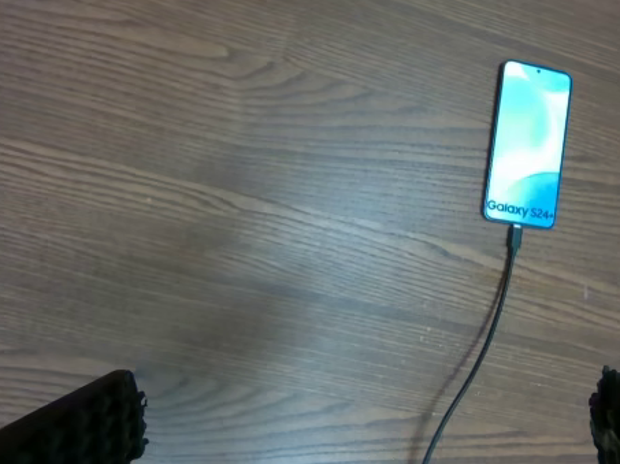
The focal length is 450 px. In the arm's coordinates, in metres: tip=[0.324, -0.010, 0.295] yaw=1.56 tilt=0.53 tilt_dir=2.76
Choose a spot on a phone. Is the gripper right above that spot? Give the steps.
Phone: pixel (526, 155)
Where the gripper would land: (282, 290)
Error right in the image ≈ 0.230 m
Error up in the image ≈ 0.130 m
Image right, in the arm's axes = (cos(yaw), sin(yaw)) = (cos(1.56), sin(1.56)) = (0.011, 1.000)
Image up, in the arm's axes = (-sin(yaw), cos(yaw)) = (-1.000, 0.011)
Move = error right × image right + error up × image up = 0.230 × (0.011, 1.000) + 0.130 × (-1.000, 0.011) = (-0.127, 0.231) m
Goal = tip + move = (0.324, -0.010) + (-0.127, 0.231) = (0.197, 0.221) m
Distance to move = √((-0.127)² + 0.231²) = 0.264 m
Lined up (within 0.02 m)? 0.264 ≥ 0.02, so no
